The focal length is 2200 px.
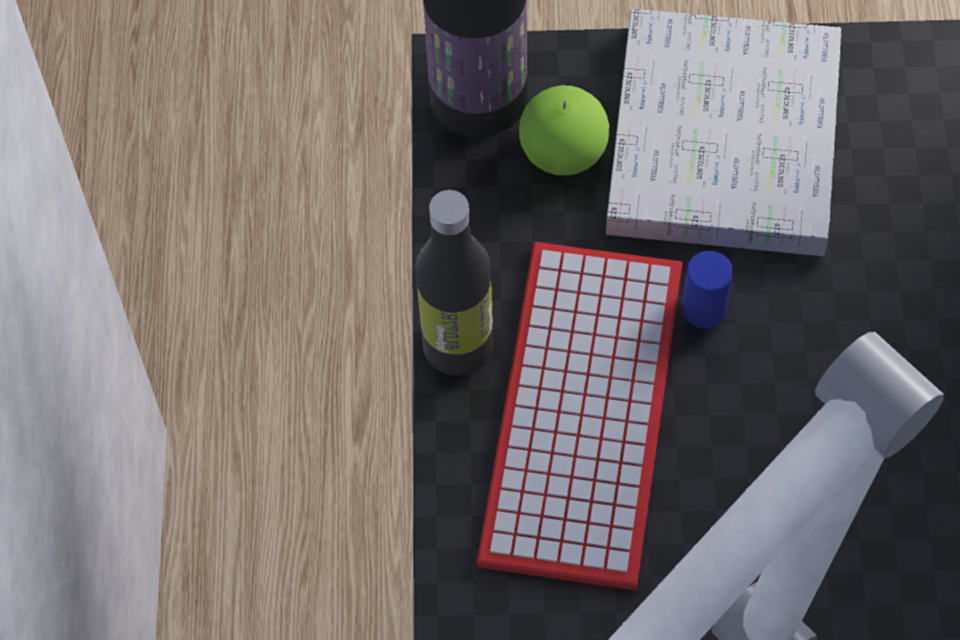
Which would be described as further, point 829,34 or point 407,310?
point 407,310

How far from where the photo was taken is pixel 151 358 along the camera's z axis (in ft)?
9.443

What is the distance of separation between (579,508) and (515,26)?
409 mm

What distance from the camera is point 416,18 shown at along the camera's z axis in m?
3.119

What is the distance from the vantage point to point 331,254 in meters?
2.944

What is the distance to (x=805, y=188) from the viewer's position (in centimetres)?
191.4

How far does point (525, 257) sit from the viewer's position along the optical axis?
75.80 inches

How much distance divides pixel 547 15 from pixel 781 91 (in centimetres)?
119.0

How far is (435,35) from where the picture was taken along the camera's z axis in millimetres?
1869

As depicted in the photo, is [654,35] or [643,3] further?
[643,3]

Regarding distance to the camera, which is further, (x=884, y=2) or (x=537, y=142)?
(x=884, y=2)

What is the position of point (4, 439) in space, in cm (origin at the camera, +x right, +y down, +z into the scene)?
(-41.3, 10.4, 191.3)

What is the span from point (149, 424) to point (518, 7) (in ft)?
3.388

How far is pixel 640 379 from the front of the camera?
1.849 meters

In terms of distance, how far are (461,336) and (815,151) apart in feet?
1.211

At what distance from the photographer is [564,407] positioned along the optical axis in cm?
183.9

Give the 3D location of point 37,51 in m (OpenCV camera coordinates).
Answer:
(-0.623, -0.378, 3.106)
